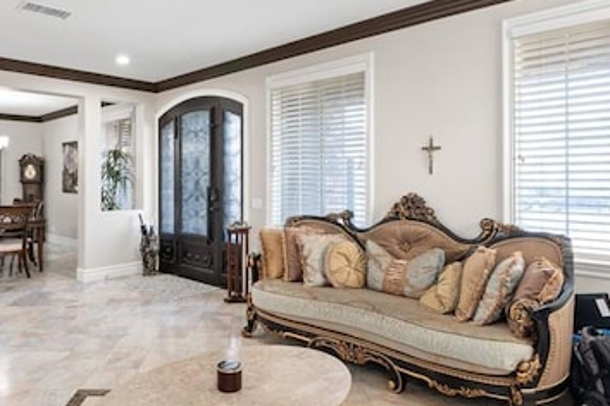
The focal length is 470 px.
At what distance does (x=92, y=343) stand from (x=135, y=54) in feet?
10.4

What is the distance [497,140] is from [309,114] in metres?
1.94

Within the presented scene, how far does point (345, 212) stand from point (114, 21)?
2724 mm

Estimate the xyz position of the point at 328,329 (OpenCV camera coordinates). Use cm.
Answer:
(15, 92, 348)

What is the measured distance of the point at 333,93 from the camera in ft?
15.5

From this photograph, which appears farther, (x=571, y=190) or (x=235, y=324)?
(x=235, y=324)

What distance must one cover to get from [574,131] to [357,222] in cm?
185

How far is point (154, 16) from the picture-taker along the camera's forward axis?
3934mm

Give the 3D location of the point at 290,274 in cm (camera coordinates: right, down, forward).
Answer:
(-15, 61, 407)

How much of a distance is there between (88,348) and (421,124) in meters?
3.30

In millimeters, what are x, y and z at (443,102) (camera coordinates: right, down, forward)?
(1091, -819, 3937)

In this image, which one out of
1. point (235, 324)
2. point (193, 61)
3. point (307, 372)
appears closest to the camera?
point (307, 372)

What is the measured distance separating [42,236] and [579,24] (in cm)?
687

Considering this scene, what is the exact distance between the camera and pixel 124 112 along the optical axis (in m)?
7.42

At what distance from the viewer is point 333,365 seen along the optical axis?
7.46ft

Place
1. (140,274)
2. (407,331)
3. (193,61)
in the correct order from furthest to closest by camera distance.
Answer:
(140,274), (193,61), (407,331)

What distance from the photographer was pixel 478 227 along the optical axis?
12.3 ft

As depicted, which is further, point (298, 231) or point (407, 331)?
point (298, 231)

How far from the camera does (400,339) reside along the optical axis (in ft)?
10.1

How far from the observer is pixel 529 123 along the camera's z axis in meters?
3.59

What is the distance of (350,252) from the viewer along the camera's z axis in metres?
3.93

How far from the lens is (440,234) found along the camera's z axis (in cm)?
378

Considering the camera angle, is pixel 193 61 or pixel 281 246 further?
pixel 193 61
